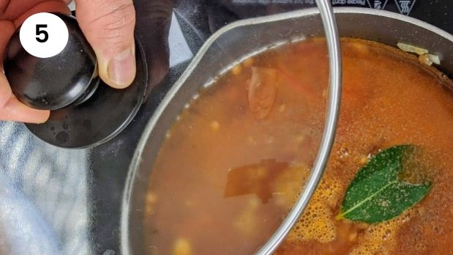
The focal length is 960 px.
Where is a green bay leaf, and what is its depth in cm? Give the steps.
Location: (381, 189)
Edge pixels: (338, 218), (413, 147)
Size in pixels = sqrt((413 - 338)**2 + (218 - 147)**2) = 103 px
Physical size ~ 6.1 cm
Distance from the camera = focal length * physical size / size in pixels = 960 * 6.1 / 103 = 56.9 cm
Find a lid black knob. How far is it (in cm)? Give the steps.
Location: (53, 71)
Edge pixels: (9, 82), (96, 61)
Size in pixels = sqrt((96 - 9)**2 + (82 - 61)**2) = 89 px
Physical size ~ 3.9 cm
Distance from the camera = focal length * physical size / size in pixels = 960 * 3.9 / 89 = 42.1 cm
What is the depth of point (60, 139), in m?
0.462
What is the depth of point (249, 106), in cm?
46.8
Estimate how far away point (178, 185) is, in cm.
47.8
